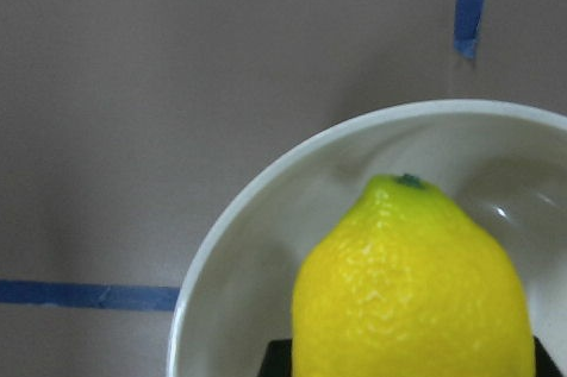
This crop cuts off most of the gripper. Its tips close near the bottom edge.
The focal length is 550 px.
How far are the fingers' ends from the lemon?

~0.030 meters

